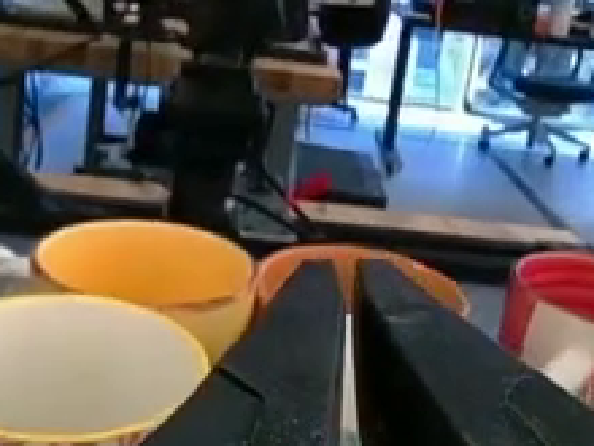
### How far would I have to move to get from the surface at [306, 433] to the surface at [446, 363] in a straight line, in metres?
0.018

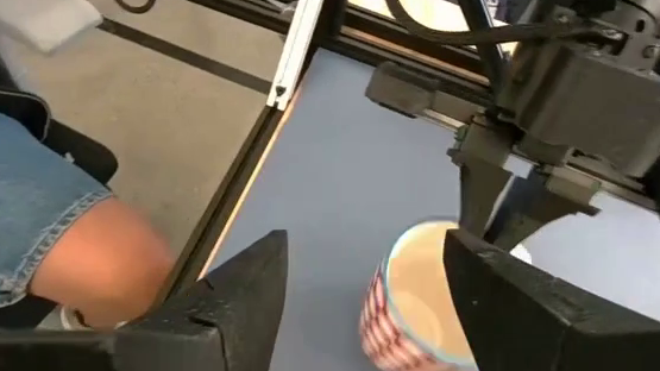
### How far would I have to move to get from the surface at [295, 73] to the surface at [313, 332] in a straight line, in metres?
0.227

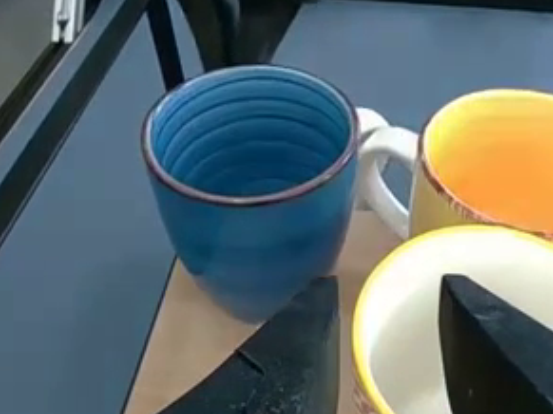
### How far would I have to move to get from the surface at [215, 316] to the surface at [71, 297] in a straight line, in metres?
0.109

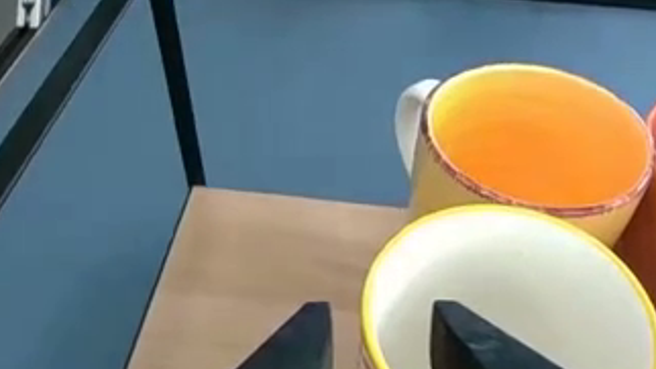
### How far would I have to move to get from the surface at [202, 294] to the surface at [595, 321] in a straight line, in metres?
0.186

